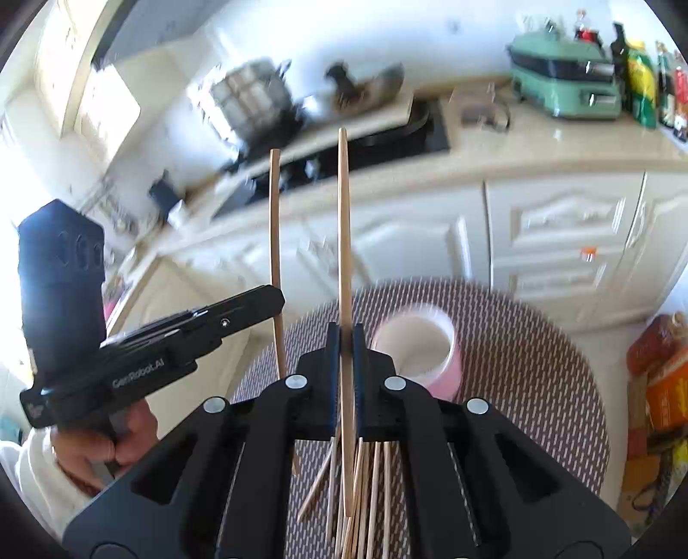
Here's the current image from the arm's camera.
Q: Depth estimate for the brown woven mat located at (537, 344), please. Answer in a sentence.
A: I'd say 25.4 cm.
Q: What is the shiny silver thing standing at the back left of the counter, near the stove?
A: It is a metal cooking pot.
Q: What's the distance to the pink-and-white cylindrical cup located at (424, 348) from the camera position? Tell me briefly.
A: Looks like 25.8 cm.
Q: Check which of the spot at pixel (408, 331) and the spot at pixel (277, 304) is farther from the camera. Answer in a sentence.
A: The spot at pixel (408, 331), it's more distant.
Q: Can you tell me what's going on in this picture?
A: In a kitchen with white cabinets, a black gripper holds a thin wooden stick above a round patterned surface, while a person's hand on the left holds another black gripper device.
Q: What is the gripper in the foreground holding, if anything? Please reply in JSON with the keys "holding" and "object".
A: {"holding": true, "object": "thin wooden stick"}
